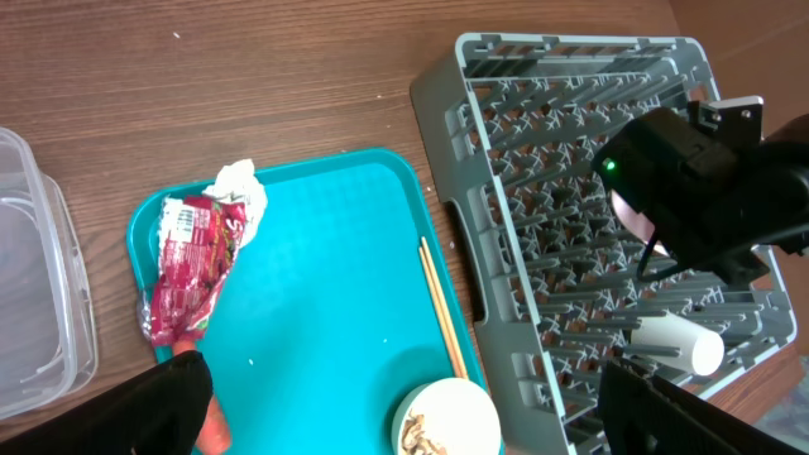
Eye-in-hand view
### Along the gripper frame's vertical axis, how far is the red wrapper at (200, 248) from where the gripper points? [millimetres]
Move 108 mm down.

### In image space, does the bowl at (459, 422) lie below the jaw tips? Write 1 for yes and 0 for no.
1.

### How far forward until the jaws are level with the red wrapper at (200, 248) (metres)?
About 0.255 m.

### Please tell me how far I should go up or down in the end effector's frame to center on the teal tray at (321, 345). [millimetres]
The gripper should go 225 mm down.

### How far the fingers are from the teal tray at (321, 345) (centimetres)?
That's about 35.4 cm.

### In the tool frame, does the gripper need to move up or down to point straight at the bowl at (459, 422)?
It's down in the gripper's frame.

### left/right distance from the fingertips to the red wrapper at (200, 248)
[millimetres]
About 187 mm left, I think.

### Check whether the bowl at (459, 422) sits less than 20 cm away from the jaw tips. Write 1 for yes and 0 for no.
0

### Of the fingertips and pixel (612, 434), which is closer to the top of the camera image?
The fingertips are nearer the top of the camera image than pixel (612, 434).

